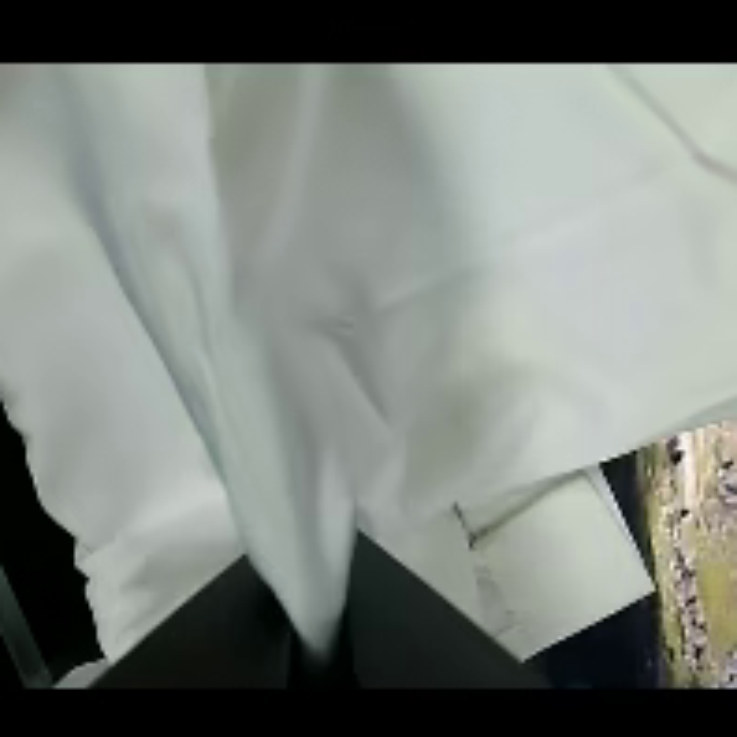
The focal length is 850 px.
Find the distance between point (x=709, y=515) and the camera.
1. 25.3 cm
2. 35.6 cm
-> 2
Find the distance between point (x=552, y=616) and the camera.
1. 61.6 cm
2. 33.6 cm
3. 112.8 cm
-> 2
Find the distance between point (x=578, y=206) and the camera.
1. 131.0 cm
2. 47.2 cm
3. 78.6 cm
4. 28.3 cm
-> 4
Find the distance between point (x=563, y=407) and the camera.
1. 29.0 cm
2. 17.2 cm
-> 1
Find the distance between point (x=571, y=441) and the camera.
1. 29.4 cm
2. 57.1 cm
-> 1
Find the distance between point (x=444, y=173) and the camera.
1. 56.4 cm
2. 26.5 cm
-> 2
